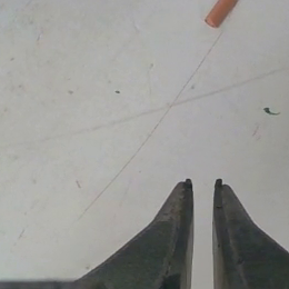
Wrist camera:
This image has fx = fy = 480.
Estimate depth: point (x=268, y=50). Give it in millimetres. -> It's 377 mm away.
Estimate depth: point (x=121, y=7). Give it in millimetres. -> It's 410 mm away.
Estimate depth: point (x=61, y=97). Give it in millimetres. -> It's 404 mm away.
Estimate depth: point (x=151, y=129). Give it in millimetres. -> It's 384 mm away.
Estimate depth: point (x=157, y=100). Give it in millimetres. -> It's 387 mm away.
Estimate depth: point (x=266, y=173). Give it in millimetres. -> It's 359 mm away.
